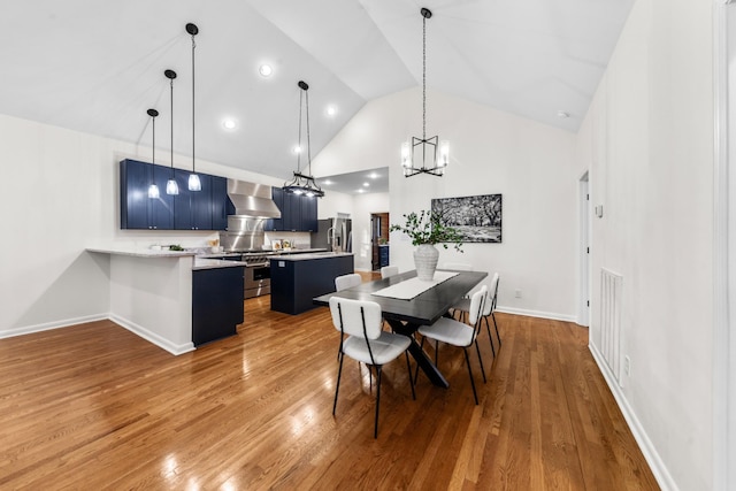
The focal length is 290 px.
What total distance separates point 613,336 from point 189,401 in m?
3.21

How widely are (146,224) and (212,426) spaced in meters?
3.73

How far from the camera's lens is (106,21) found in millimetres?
2834

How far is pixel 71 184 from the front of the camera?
3840 millimetres

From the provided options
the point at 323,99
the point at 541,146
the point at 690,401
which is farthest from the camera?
the point at 323,99

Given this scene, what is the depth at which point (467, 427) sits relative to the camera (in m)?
1.82

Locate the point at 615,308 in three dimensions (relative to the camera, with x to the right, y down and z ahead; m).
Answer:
(1.87, 0.48, 2.16)

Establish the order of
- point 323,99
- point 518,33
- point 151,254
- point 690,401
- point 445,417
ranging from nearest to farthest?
point 690,401 → point 445,417 → point 518,33 → point 151,254 → point 323,99

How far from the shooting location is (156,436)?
174 cm

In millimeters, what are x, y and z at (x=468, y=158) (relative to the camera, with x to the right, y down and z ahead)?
(1616, -1403, 4598)

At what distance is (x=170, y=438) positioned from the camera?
172 centimetres

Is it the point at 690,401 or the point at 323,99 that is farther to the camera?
the point at 323,99

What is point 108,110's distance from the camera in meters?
3.76

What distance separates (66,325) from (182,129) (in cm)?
318

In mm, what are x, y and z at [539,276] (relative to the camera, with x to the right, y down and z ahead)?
(2479, 448, 4129)

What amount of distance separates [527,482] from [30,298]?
549cm

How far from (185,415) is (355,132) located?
531 centimetres

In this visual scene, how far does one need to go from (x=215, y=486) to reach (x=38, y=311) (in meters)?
4.15

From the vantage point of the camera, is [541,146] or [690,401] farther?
[541,146]

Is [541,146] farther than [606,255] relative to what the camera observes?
Yes

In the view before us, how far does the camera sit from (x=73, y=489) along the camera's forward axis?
138 centimetres

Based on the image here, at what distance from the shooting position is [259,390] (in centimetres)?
224

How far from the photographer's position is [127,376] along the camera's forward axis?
2465 mm
